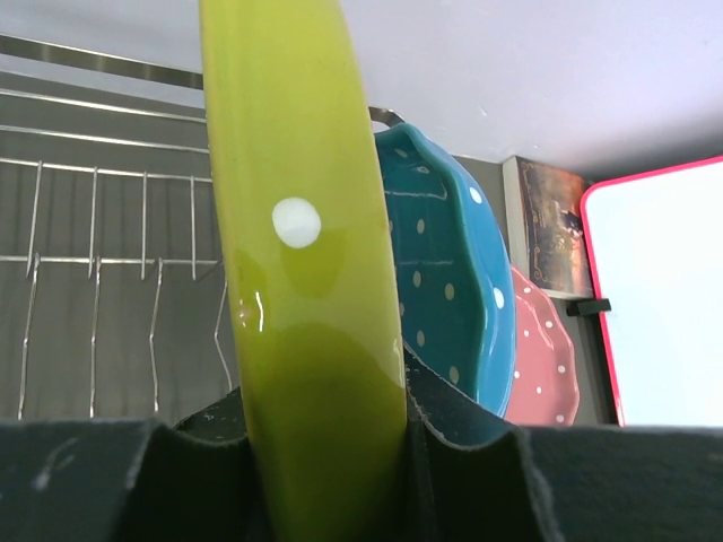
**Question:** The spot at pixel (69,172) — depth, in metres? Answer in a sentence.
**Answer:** From where the picture was taken, the spot at pixel (69,172) is about 0.294m away.

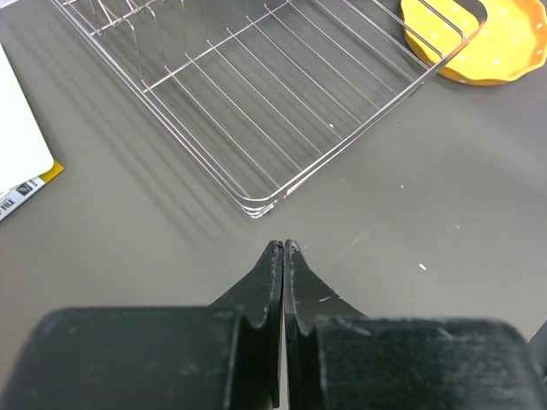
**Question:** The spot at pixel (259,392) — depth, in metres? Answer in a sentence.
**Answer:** From where the picture was taken, the spot at pixel (259,392) is about 0.060m away.

